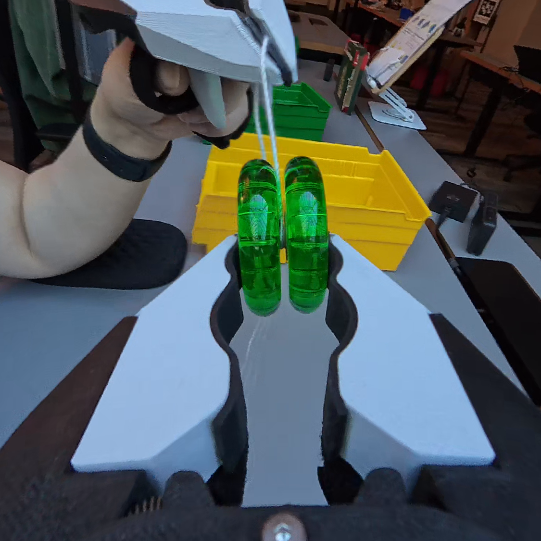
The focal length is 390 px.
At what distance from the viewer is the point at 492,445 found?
2.49 inches

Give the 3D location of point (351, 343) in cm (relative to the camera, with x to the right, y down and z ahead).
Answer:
(1.9, 1.6, 8.5)

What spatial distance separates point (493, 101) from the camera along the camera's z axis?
272.0 cm

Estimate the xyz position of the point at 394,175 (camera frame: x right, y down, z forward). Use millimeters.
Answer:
(195, -147, 586)

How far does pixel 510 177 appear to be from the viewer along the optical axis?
9.551 ft

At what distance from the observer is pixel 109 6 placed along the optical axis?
15.3 centimetres

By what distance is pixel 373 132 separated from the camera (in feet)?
3.506

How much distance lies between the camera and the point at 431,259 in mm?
581

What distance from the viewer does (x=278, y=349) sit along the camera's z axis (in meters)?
0.411

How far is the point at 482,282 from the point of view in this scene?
0.550 meters

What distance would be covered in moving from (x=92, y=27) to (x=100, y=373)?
157 mm

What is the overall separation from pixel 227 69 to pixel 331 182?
543 mm

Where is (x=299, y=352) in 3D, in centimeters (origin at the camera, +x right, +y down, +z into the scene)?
(3.4, 8.7, 41.1)

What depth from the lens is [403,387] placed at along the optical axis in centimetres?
7.4

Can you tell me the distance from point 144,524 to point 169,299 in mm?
56
